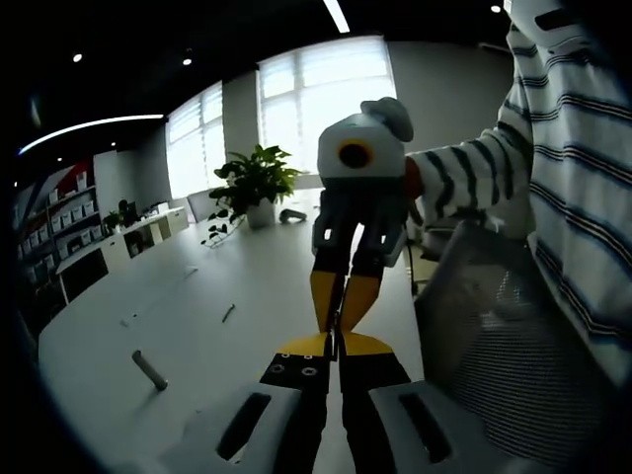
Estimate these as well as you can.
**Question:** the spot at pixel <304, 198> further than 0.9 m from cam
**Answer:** yes

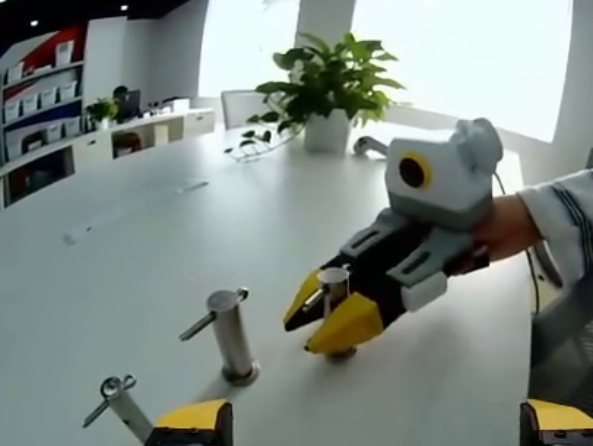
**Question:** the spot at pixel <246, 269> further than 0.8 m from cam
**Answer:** no

